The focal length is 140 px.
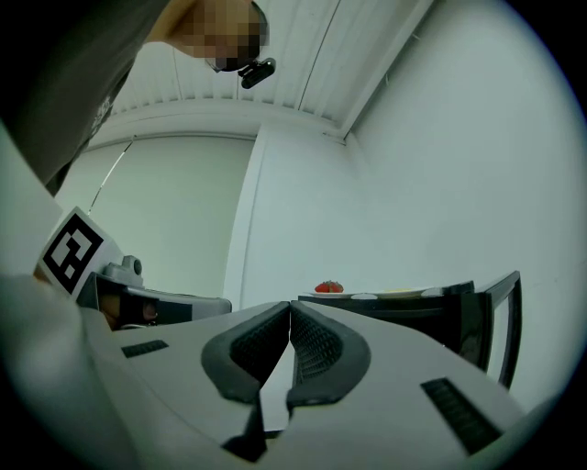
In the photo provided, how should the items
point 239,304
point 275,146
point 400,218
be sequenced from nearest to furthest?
point 239,304 < point 400,218 < point 275,146

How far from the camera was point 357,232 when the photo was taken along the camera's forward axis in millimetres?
1015

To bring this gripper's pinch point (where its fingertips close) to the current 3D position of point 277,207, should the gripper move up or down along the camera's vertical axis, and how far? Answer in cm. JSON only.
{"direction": "up", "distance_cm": 22.6}

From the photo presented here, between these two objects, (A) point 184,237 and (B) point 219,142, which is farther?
(B) point 219,142

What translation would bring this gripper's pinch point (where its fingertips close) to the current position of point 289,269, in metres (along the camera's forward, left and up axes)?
(0.704, 0.018, -0.160)

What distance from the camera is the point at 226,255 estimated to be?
93.4 centimetres

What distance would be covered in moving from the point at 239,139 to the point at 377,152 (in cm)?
142.3

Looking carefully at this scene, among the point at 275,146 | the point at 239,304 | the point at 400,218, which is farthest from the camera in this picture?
the point at 275,146

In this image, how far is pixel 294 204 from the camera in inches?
38.46

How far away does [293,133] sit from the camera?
128.1cm

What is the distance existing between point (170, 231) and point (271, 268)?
2.788 ft

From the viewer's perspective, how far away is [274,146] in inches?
44.93

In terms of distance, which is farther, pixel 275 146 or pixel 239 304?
pixel 275 146

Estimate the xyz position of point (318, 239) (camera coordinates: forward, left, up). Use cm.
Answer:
(92.4, -16.8, -3.8)

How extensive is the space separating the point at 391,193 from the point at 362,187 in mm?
312

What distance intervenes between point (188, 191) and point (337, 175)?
52.01 inches

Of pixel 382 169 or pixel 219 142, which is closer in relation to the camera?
pixel 382 169

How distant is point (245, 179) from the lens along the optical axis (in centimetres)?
95.1

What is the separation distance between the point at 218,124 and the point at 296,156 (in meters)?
1.003

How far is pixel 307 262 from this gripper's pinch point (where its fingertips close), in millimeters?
760

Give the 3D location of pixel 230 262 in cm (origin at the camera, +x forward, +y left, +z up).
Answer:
(74.2, 35.6, -16.2)

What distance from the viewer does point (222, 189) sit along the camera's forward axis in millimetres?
1092

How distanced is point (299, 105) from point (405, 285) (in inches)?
78.95

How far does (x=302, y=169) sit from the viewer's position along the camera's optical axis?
1114 millimetres

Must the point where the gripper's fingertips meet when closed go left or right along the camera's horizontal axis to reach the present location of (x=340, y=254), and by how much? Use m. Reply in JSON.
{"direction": "right", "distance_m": 0.328}

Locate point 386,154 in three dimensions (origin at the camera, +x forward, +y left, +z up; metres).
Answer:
(0.937, -0.766, 0.650)

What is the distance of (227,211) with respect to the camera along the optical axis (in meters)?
1.043
